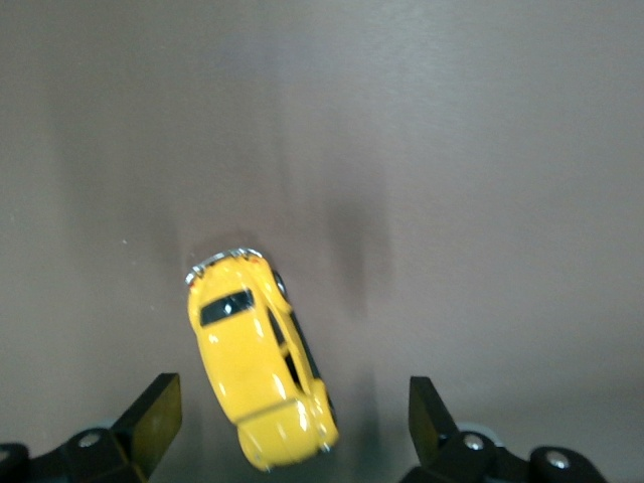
Seen from the wrist camera, the car seen at x=269, y=387 sits off the gripper axis vertically, at 0.7 cm down.
Lining my fingers up with the car seen at x=269, y=387 takes a sideways move of 1.4 cm to the left.
Along the gripper's pointing direction, the car seen at x=269, y=387 lies ahead of the fingertips by 1.1 cm.
